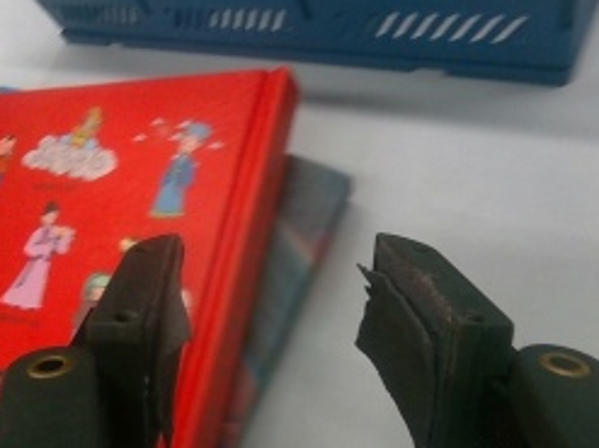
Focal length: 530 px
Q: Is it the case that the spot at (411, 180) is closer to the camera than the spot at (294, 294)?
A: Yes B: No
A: B
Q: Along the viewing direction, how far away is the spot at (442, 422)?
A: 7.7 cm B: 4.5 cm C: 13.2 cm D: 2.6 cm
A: A
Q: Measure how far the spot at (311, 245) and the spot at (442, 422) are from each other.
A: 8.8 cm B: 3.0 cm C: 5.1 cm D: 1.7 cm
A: A
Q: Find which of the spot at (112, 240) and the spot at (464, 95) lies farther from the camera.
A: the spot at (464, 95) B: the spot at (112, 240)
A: A
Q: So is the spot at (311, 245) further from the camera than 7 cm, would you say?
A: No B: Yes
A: B
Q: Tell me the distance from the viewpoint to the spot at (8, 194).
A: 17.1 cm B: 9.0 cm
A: A
